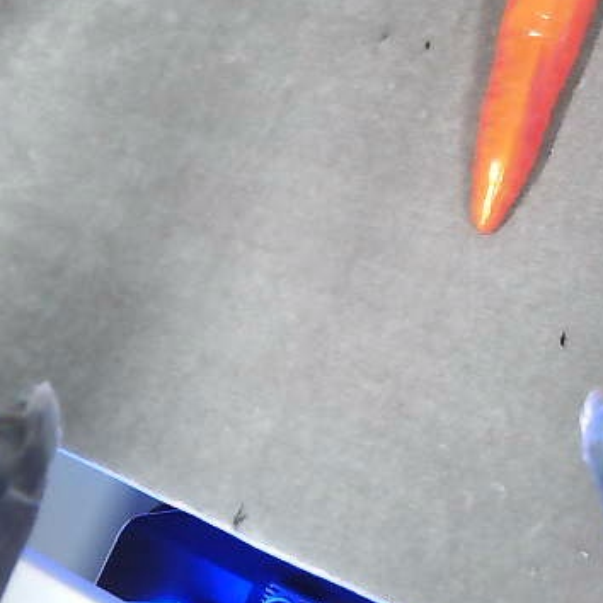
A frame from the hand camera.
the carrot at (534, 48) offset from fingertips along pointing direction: 239mm
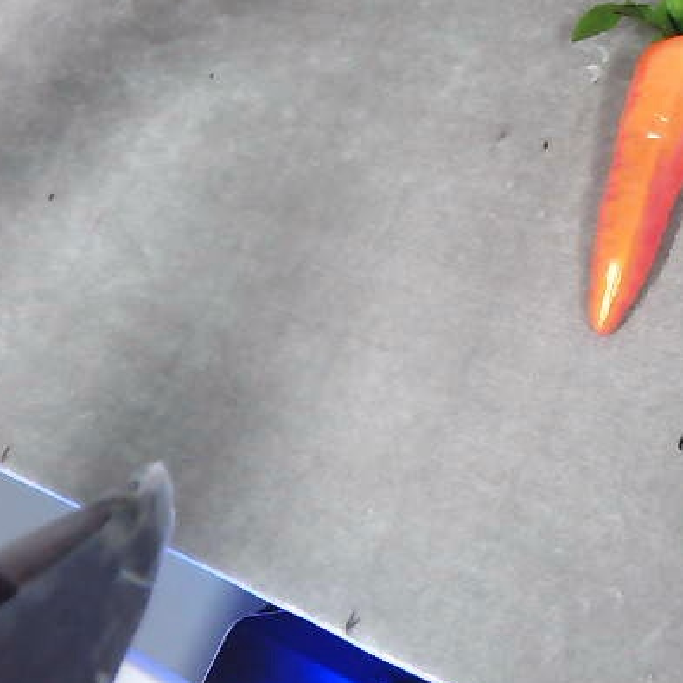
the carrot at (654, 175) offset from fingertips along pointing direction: 234mm
